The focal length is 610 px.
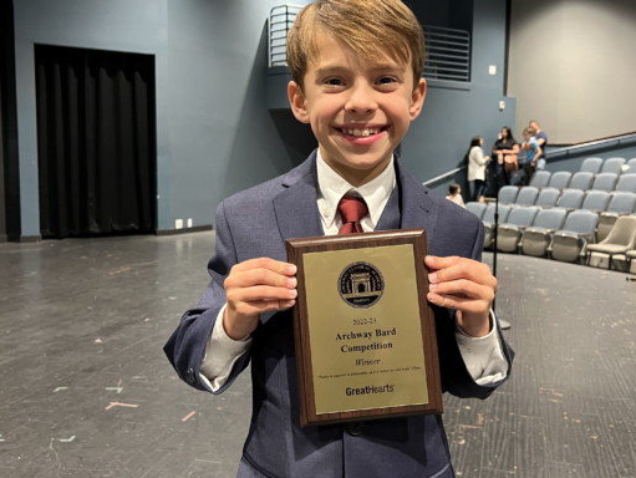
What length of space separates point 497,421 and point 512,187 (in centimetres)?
678

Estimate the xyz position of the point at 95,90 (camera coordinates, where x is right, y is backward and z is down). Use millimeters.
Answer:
(-2859, -7857, -1912)

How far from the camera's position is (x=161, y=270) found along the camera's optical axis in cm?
573

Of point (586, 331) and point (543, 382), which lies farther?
point (586, 331)

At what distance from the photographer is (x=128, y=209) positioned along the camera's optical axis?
8209 mm

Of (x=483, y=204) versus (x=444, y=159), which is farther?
(x=444, y=159)

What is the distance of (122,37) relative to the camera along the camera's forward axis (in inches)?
302

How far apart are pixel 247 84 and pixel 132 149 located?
2077 mm

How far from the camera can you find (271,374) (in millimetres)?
848

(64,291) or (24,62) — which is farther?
(24,62)

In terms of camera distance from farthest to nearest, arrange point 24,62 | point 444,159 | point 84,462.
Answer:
point 444,159 > point 24,62 > point 84,462

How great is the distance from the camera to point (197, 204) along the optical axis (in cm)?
868

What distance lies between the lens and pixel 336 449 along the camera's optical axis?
82cm

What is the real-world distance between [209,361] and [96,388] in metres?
2.27

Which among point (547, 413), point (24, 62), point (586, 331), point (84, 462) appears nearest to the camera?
point (84, 462)

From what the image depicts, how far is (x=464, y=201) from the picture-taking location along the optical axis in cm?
1021

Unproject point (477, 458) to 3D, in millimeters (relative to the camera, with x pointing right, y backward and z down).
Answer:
(582, -2230, 802)

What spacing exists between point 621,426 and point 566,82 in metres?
9.89

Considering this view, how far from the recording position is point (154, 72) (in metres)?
7.96

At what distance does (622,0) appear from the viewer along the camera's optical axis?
10686mm

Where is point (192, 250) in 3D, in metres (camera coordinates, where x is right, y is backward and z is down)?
(-1.43, -6.98, 0.13)

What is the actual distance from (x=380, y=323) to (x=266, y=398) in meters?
0.20

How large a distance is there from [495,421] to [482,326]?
75.2 inches
